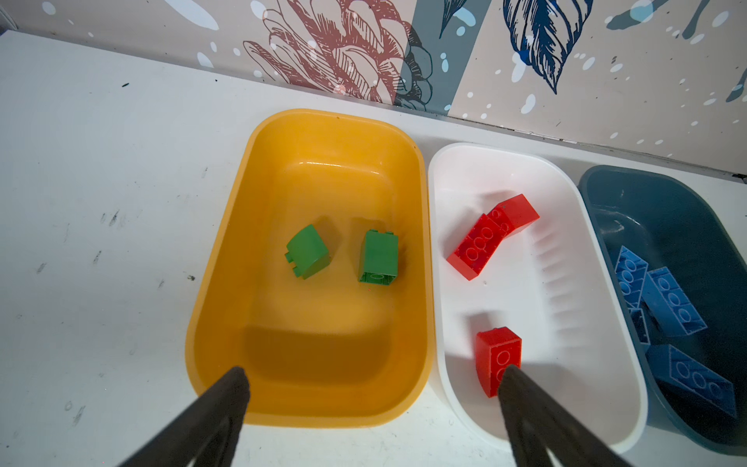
**Is the strip of image to the left of the yellow tub at x=222, y=282 narrower than the strip to its right?
[A] yes
[B] no**
[A] yes

**The white tub at x=566, y=262 lands on which side, left or right, if the image is flipped top-to-bottom?
[A] right
[B] left**
[A] right

